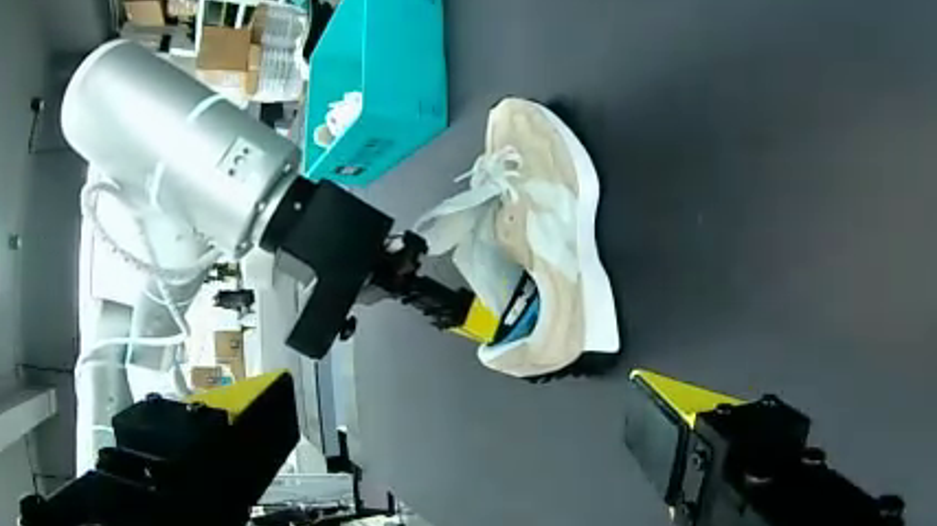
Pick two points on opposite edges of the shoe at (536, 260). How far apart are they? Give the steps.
Physical size ≈ 20.7 cm
Opposite edges: (482, 155), (584, 354)
Size in the image = √((584 − 482)² + (354 − 155)²) = 224 px
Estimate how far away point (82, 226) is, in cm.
352.8
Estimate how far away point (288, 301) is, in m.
1.723
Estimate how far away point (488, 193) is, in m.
0.394
